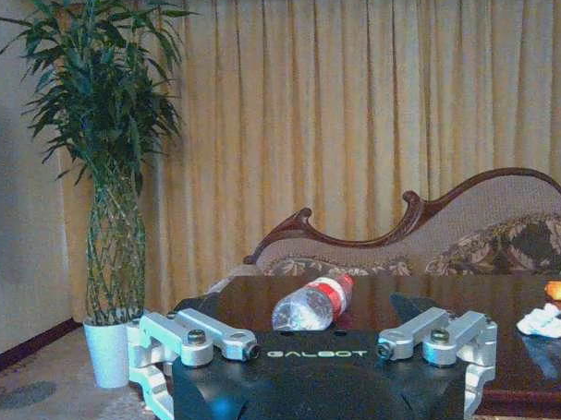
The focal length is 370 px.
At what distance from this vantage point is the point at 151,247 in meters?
2.63

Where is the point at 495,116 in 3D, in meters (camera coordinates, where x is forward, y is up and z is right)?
(2.351, 0.613, 1.413)

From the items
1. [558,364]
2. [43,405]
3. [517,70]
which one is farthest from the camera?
[517,70]

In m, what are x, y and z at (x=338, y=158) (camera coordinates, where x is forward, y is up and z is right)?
(2.457, 0.349, 0.394)

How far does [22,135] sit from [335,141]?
2.04 m

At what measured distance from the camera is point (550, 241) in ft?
5.09

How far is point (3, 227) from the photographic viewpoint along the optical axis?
221.8 cm

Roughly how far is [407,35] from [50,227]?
9.041 ft

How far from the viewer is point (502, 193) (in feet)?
5.97

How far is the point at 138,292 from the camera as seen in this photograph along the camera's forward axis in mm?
2036

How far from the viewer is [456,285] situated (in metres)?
0.68

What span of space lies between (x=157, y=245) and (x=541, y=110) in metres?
2.73

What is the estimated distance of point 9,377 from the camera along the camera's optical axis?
206.7 cm

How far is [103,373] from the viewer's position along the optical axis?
6.217 ft

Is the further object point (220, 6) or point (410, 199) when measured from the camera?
point (220, 6)

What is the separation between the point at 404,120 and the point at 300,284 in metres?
1.94

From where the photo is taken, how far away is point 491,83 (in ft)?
7.67

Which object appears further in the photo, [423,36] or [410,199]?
[423,36]

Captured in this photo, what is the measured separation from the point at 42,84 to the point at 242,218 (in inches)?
54.06

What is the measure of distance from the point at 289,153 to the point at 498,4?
5.417ft

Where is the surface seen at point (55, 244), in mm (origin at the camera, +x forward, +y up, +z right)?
(2620, -246, -1611)

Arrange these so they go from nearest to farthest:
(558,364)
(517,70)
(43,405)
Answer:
(558,364) < (43,405) < (517,70)

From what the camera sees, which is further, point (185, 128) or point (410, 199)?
point (185, 128)
